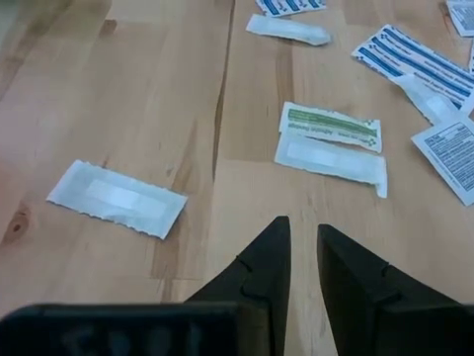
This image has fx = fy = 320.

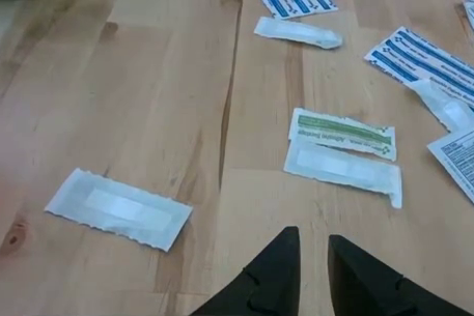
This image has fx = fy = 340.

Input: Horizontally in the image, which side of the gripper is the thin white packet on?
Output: Left.
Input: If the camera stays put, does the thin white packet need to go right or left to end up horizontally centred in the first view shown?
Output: Right.
